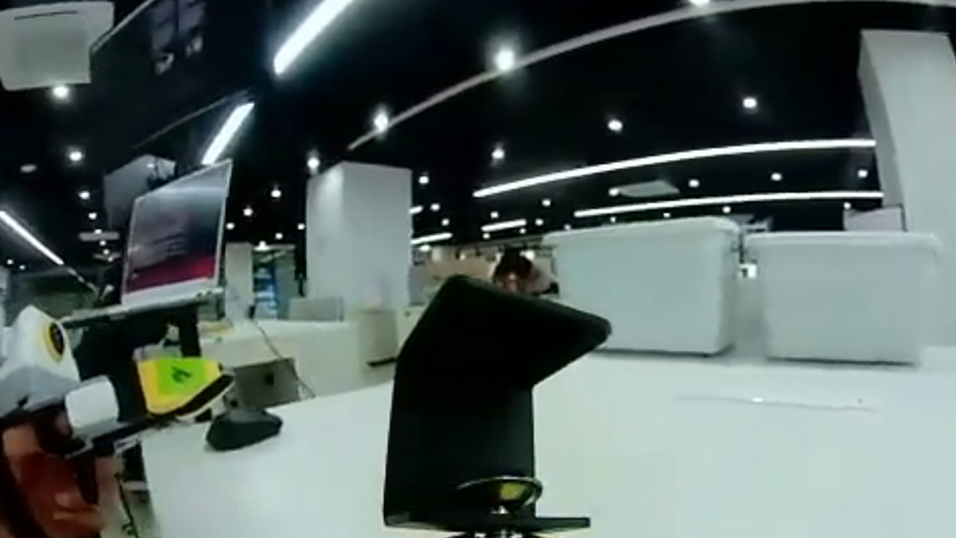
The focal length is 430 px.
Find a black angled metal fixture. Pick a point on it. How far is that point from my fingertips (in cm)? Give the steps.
Where the fingertips would meet: at (542, 503), depth ≈ 12.8 cm
Black angled metal fixture: at (469, 407), depth ≈ 12.7 cm
Ahead = object depth - fingertip depth = 12.7 - 12.8 = -0.1 cm
Right of the fingertips ≈ -2.2 cm
Down from the fingertips ≈ -3.2 cm
Straight-line distance = sqrt(ahead^2 + right^2 + down^2) = sqrt((-0.1)^2 + (-2.2)^2 + (-3.2)^2) = 3.9 cm
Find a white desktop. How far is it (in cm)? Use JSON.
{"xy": [812, 510], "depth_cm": 21.7}
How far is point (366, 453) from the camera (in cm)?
39.4
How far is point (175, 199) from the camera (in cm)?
64.3
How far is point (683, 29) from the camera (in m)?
2.482
